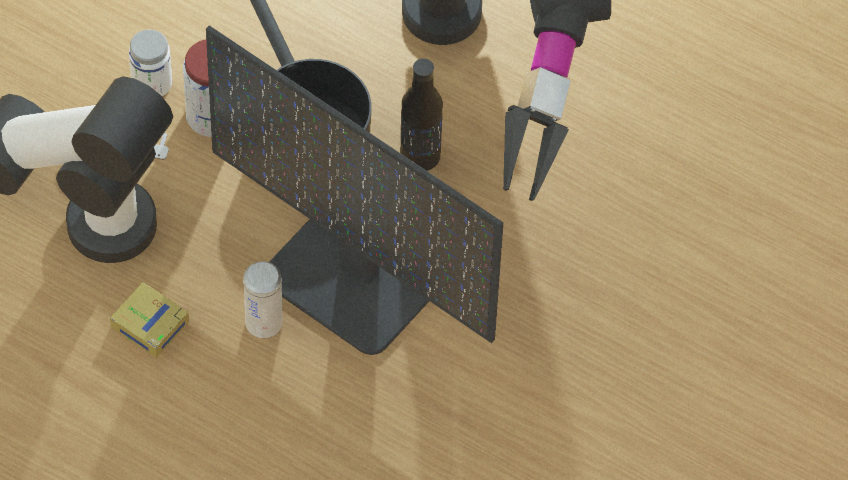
<question>what is distance of the can @ 263,299 to the camera
[metres] Number only.</question>
<answer>5.15</answer>
<question>What distance is there between the can @ 263,299 and the jar @ 151,60? [metres] Number only.</question>
<answer>0.45</answer>
<question>How far into the scene is the jar @ 151,60, counting from the camera? [metres] Number only.</question>
<answer>5.37</answer>
<question>How far does the box @ 149,319 lie from the point of view of this shot? [metres] Number only.</question>
<answer>5.23</answer>
